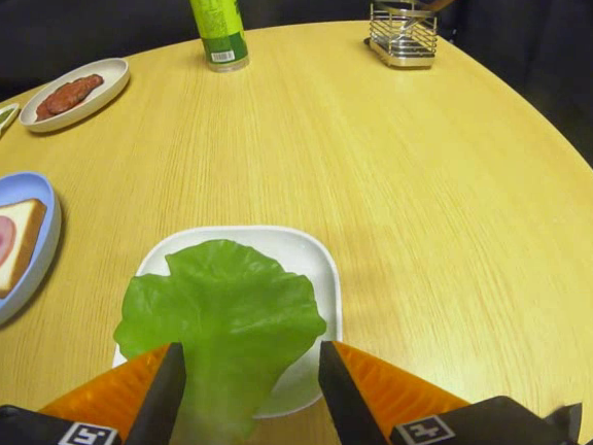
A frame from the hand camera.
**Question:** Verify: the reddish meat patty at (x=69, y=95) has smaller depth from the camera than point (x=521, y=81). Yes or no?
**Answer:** Yes

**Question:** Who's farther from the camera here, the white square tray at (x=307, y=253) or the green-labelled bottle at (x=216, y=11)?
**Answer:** The green-labelled bottle.

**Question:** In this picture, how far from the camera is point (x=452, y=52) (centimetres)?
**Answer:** 46.3cm.

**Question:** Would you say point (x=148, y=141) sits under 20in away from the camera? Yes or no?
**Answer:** Yes

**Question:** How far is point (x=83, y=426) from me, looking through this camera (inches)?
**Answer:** 2.4in from the camera.

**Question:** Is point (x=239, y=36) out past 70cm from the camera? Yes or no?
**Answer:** No

